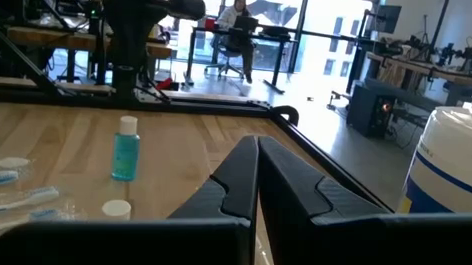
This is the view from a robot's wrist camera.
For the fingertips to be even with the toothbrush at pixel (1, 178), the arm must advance 0.246 m.
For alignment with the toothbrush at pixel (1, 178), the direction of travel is left.
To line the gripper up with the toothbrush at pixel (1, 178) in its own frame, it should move 0.301 m left and 0.183 m down.
